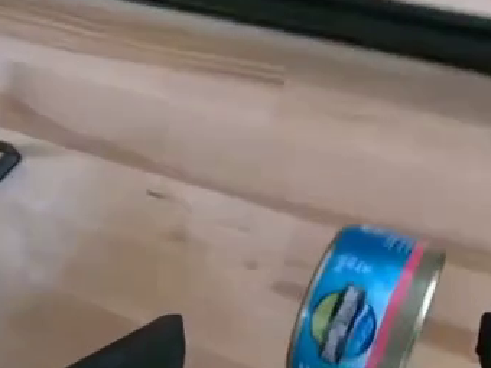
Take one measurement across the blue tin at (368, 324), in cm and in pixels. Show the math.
Actual size ≈ 4.2 cm
Endpoints: (304, 300), (413, 341)
Size in pixels = √((413 − 304)² + (341 − 300)²) = 116 px
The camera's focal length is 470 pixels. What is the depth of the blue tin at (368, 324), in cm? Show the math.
Depth = focal length × actual size / size in pixels = 470 × 4.2 / 116 = 17.0 cm
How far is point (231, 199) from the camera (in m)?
0.273
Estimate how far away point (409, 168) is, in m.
0.251
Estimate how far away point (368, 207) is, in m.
0.255
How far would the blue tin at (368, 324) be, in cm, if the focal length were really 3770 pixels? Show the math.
Depth = focal length × actual size / size in pixels = 3770 × 4.2 / 116 = 136.5 cm
